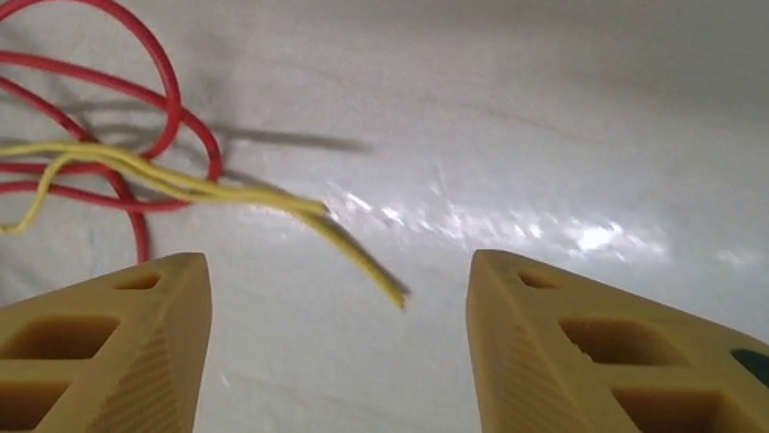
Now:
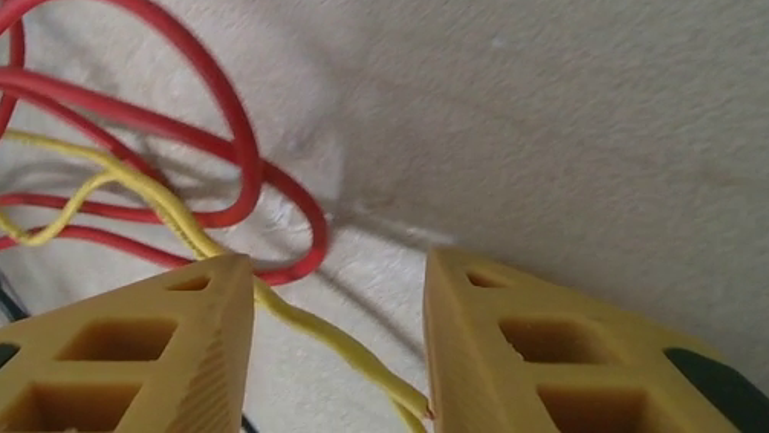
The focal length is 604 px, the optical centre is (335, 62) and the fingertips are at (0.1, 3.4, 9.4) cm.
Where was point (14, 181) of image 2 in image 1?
out of view
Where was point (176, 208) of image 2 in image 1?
[128, 156]
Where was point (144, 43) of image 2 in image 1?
[85, 39]
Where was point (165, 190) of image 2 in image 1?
[112, 148]
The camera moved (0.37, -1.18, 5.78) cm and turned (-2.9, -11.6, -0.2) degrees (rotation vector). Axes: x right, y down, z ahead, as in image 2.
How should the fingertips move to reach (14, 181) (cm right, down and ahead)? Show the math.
In image 1: out of view, so can't triangulate
Depth by eye ~ 17.2 cm
Right of the camera = (x - centre x) * depth / focal length = (14 - 335) * 17.2 / 604 = -9.1 cm
Down from the camera = (y - centre y) * depth / focal length = (181 - 62) * 17.2 / 604 = 3.4 cm
From the fingertips = (right, down, depth) - fingertips = (-9.1, 3.4, 17.2) - (0.1, 3.4, 9.4) = (-9.2, 0.0, 7.8) cm
Between the fingers? no
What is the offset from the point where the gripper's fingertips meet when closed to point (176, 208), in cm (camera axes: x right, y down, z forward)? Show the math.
In image 1: (128, 156)
Lens distortion: small
Corrected for the turn = (128, 156) rotated by (2.9, 11.6, 0.2) degrees = (258, 121)
Parallax in y = 121 - 208 = -87 px
Pixels from centre = 121 - 62 = 59 px
Depth = (focal length * move down - pixels from centre * move ahead) / parallax = (604 * (-1.18) - 59 * 5.78) / (-87) = (-712.72 - 341.02) / (-87) = -1053.74 / (-87) = 12.1 cm
Right of the camera = (x - centre x) * depth / focal length = (176 - 335) * 12.1 / 604 = -3.2 cm
Down from the camera = (y - centre y) * depth / focal length = (208 - 62) * 12.1 / 604 = 2.9 cm
From the fingertips = (right, down, depth) - fingertips = (-3.2, 2.9, 12.1) - (0.1, 3.4, 9.4) = (-3.3, -0.5, 2.7) cm
Between the fingers? no
